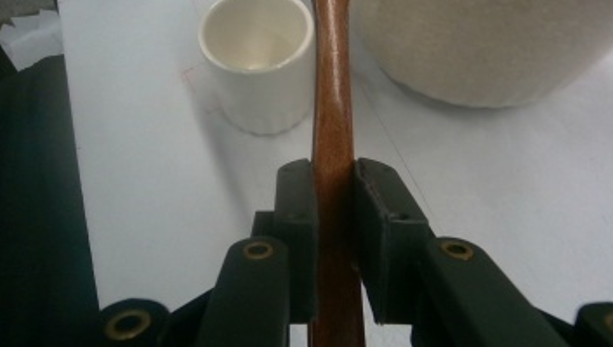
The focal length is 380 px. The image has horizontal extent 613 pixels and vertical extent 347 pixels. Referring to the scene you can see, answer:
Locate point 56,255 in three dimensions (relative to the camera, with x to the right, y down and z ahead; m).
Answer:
(-0.199, 0.066, 0.295)

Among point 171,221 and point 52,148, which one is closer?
point 171,221

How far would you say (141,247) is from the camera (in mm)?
224

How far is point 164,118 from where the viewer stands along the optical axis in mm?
260

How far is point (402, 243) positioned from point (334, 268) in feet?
0.078

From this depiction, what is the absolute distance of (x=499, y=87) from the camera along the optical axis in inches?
8.36

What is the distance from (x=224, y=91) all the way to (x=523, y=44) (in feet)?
0.505

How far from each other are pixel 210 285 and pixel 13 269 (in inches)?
7.50

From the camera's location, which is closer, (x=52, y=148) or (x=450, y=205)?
(x=450, y=205)

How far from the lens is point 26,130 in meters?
0.343

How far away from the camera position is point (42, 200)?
31.4 cm

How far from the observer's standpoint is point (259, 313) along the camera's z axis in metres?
0.057

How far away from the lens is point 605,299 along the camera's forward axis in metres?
0.208

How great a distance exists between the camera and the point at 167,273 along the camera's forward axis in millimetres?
217

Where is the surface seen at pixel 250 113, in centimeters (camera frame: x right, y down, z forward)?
(-3.3, -3.6, 22.5)

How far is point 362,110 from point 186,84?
0.419 ft

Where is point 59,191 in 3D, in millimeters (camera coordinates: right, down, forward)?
(-213, 16, 319)

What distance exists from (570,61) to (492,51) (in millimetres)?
44

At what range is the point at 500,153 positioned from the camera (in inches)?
9.56

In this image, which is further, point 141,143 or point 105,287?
point 141,143

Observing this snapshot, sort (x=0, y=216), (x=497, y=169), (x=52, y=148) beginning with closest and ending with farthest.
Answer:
(x=497, y=169) < (x=0, y=216) < (x=52, y=148)

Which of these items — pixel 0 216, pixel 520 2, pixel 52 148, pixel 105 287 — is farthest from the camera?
pixel 52 148

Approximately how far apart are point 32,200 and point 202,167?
181mm
